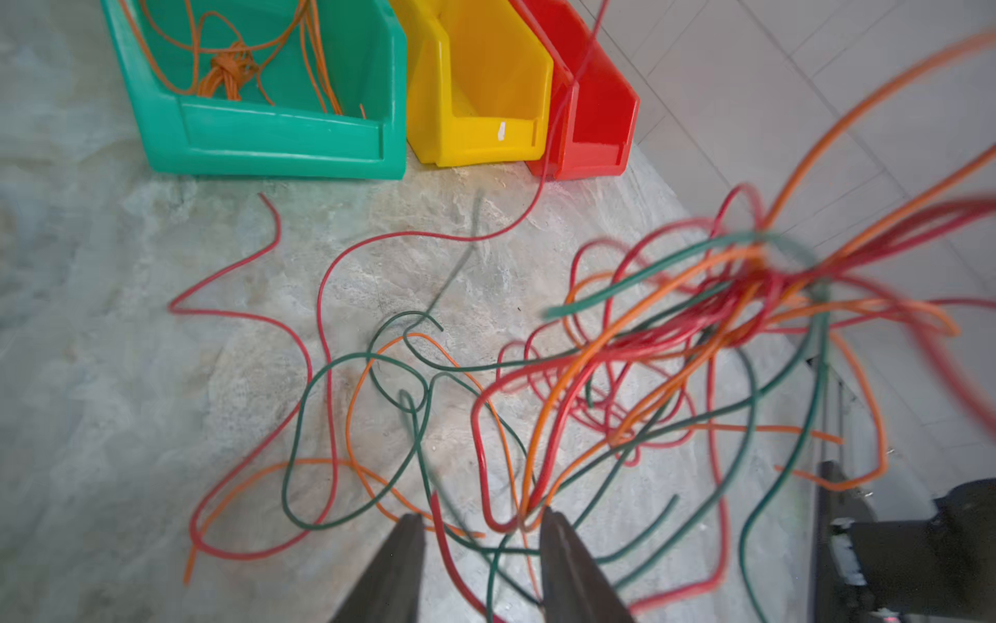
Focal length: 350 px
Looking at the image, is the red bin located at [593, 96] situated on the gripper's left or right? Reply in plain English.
With the gripper as reference, the red bin located at [593, 96] sits to the right.

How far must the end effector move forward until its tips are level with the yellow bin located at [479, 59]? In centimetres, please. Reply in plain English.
Counting only the direction the gripper points, the yellow bin located at [479, 59] is ahead of the jaw tips by 31.8 centimetres.

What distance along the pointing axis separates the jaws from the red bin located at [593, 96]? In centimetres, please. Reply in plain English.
Along the tool axis, the red bin located at [593, 96] sits beyond the tool tip by 37.0 centimetres.

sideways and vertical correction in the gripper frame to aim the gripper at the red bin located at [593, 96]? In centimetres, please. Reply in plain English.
The in-plane displacement from the gripper axis to the red bin located at [593, 96] amounts to 11.6 centimetres to the right and 12.6 centimetres up.

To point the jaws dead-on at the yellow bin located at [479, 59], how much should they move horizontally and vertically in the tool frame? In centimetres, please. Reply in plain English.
Aligning the claw with the yellow bin located at [479, 59] in the gripper's frame takes 0.5 centimetres to the left and 14.8 centimetres up.

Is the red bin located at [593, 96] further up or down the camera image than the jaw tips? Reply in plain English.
The red bin located at [593, 96] is further up in the camera image.

